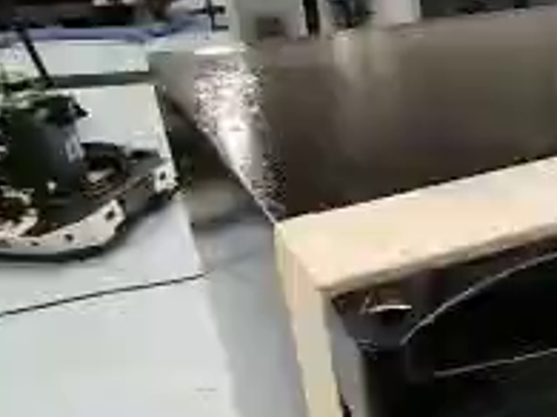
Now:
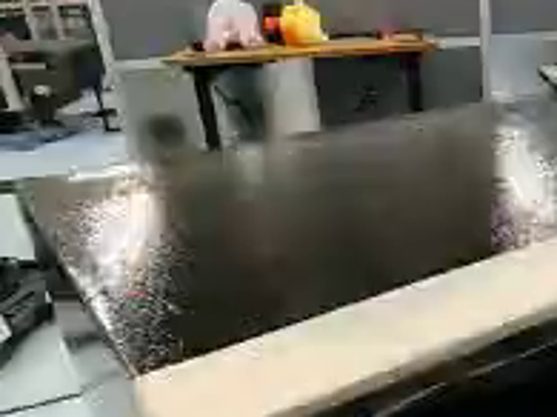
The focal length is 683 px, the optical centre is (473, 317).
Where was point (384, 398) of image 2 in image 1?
[509, 258]
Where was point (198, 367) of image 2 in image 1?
[335, 217]
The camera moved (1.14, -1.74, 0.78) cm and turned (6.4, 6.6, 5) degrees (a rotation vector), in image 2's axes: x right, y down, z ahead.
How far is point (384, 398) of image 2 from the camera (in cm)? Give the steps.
In image 1: (509, 258)
Lens distortion: small
With the camera's turn undone = (509, 258) rotated by (-6.4, -6.6, -5) degrees = (428, 335)
Disparity in y = 335 - 398 = -63 px
Pixels from centre = 335 - 317 = 18 px
Depth = (focal length × move down - pixels from centre × move ahead) / disparity = (683 × (-1.74) - 18 × 0.78) / (-63) = (-1188.42 - 14.04) / (-63) = -1202.46 / (-63) = 19.1 cm
